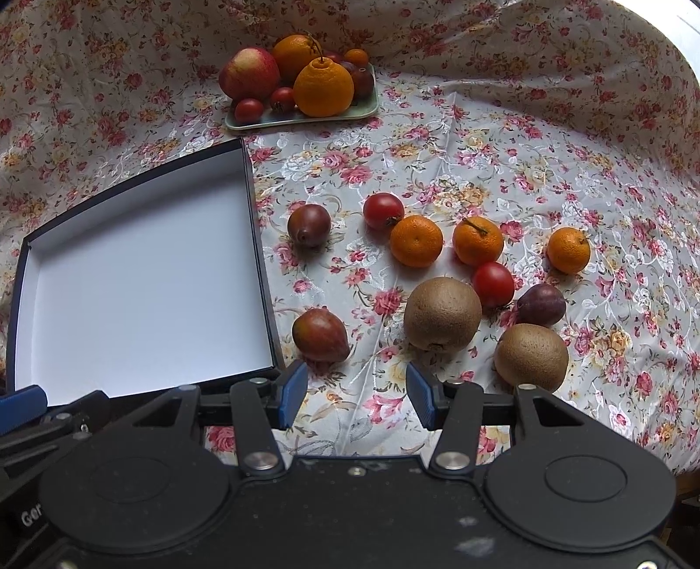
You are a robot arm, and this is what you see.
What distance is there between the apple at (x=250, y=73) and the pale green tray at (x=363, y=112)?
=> 6 in.
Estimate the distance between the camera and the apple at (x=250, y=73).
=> 12 in.
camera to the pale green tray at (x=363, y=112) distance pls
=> 13 in.
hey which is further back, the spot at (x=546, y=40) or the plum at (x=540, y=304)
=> The spot at (x=546, y=40).
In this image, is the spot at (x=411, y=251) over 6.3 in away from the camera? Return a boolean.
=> True
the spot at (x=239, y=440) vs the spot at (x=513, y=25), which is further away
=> The spot at (x=513, y=25).
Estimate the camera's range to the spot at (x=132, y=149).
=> 13 in.
